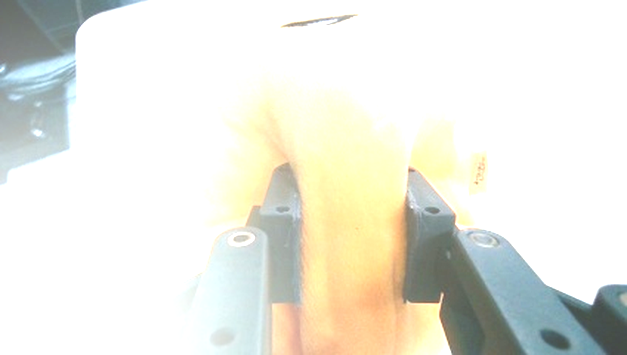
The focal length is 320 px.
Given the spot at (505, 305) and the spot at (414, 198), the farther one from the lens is the spot at (414, 198).
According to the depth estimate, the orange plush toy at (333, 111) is 8.7 centimeters from the camera.
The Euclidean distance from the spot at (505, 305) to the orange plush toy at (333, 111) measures 5.8 centimeters.
